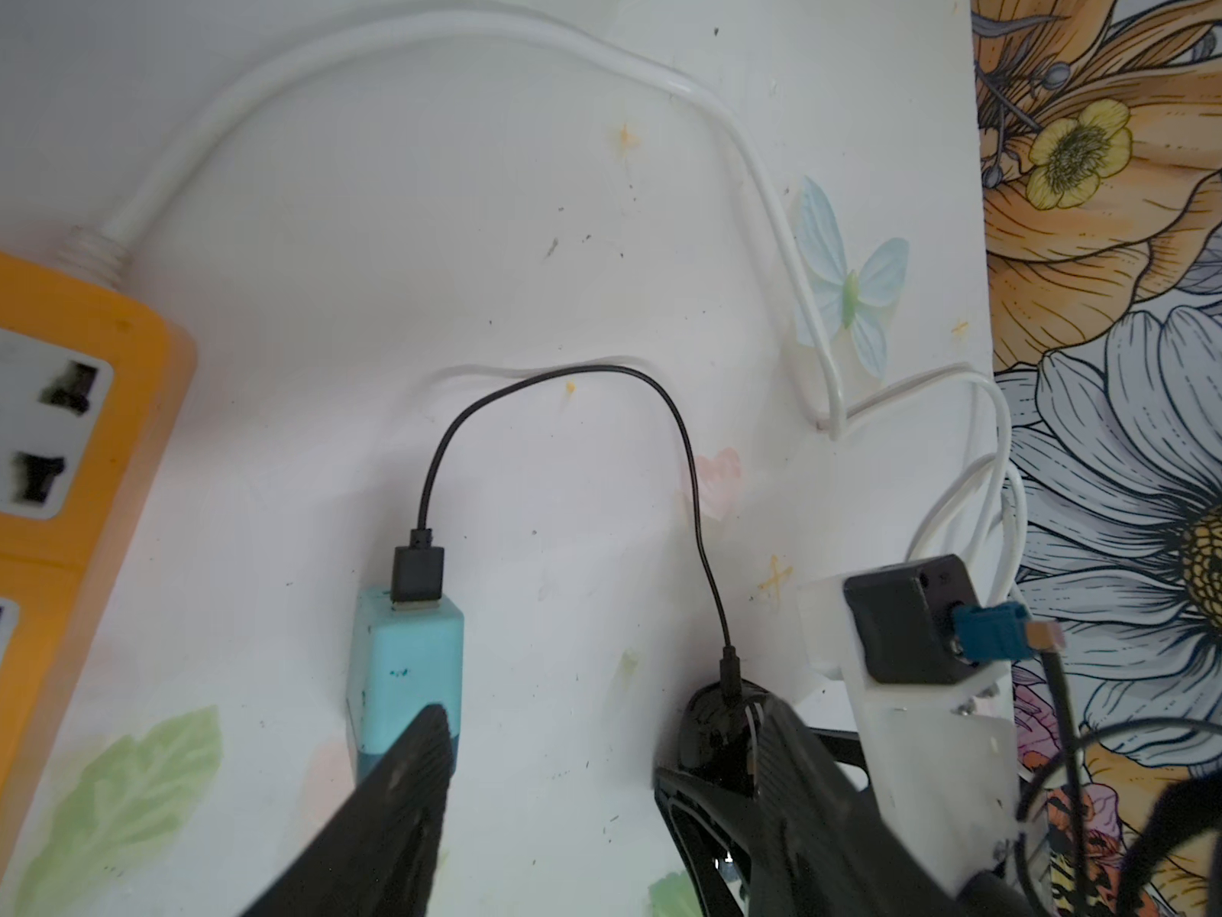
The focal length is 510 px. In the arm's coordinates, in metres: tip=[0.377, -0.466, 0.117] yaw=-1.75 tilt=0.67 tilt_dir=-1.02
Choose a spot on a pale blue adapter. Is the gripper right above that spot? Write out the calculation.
Pale blue adapter: at (409, 659)
Where the gripper would land: (462, 582)
Error right in the image ≈ -0.024 m
Error up in the image ≈ -0.006 m
Image right, in the arm's axes = (cos(yaw), sin(yaw)) = (cos(-1.75), sin(-1.75)) = (-0.178, -0.984)
Image up, in the arm's axes = (-sin(yaw), cos(yaw)) = (0.984, -0.178)
Move = error right · image right + error up · image up = -0.024 · (-0.178, -0.984) + (-0.006) · (0.984, -0.178) = (-0.002, 0.025) m
New position = tip + move = (0.377, -0.466) + (-0.002, 0.025) = (0.375, -0.441) m
Length of the move = √((-0.002)² + 0.025²) = 0.025 m
Lined up (within 0.02 m)? 0.025 ≥ 0.02, so no
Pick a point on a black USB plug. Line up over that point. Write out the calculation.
Black USB plug: at (418, 571)
Where the gripper would land: (462, 582)
Error right in the image ≈ -0.020 m
Error up in the image ≈ 0.013 m
Image right, in the arm's axes = (cos(yaw), sin(yaw)) = (cos(-1.75), sin(-1.75)) = (-0.178, -0.984)
Image up, in the arm's axes = (-sin(yaw), cos(yaw)) = (0.984, -0.178)
Move = error right · image right + error up · image up = -0.020 · (-0.178, -0.984) + 0.013 · (0.984, -0.178) = (0.016, 0.017) m
New position = tip + move = (0.377, -0.466) + (0.016, 0.017) = (0.393, -0.449) m
Length of the move = √(0.016² + 0.017²) = 0.023 m
Lined up before the move (within 0.02 m)? 0.023 ≥ 0.02, so no
